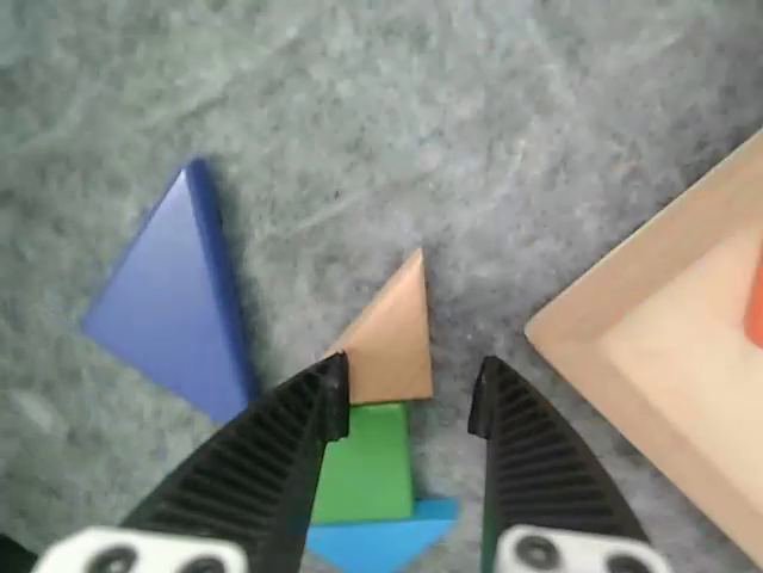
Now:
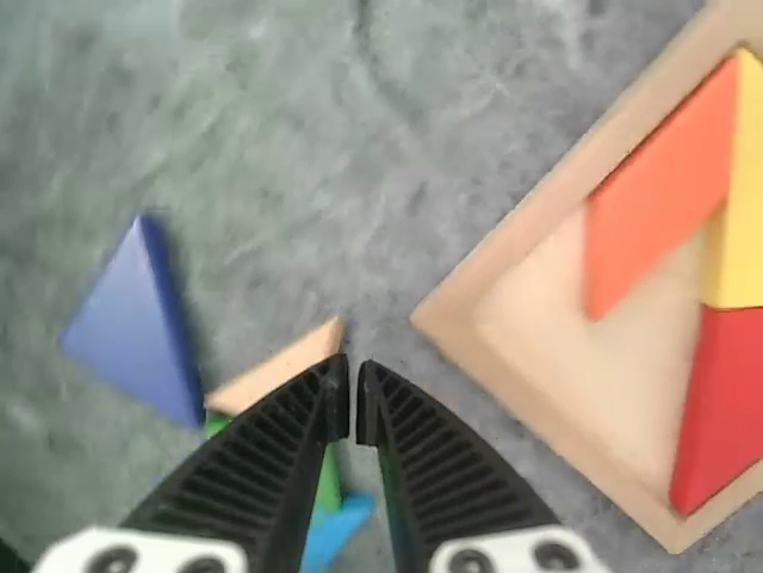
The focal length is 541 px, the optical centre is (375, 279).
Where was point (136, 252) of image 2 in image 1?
[183, 210]
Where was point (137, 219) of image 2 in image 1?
[187, 163]
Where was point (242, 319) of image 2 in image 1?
[311, 302]
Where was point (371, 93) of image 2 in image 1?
[520, 9]
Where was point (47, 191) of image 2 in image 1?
[64, 117]
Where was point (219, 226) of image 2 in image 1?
[292, 181]
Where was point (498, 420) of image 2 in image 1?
[615, 445]
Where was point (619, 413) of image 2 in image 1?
[762, 446]
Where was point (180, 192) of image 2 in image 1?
[243, 132]
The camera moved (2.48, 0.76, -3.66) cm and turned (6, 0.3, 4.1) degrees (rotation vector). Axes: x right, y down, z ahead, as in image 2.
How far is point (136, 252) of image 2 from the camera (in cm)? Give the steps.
Match in image 1: (183, 210)
Lens distortion: small
Corrected for the turn = (183, 210) rotated by (-6, -0.3, -4.1) degrees = (179, 281)
Disparity in x = 179 − 136 = 43 px
Pixels from centre = 179 − 375 = -196 px
Depth = (focal length × move right − pixels from centre × move ahead) / disparity = (541 × 2.48 − (-196) × (-3.66)) / 43 = (1341.68 − 717.36) / 43 = 624.32 / 43 = 14.5 cm
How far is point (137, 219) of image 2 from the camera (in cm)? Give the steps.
Match in image 1: (187, 163)
Lens distortion: small
Corrected for the turn = (187, 163) rotated by (-6, -0.3, -4.1) degrees = (181, 235)
Disparity in x = 181 − 137 = 44 px
Pixels from centre = 181 − 375 = -194 px
Depth = (focal length × move right − pixels from centre × move ahead) / disparity = (541 × 2.48 − (-194) × (-3.66)) / 44 = (1341.68 − 710.04) / 44 = 631.64 / 44 = 14.4 cm
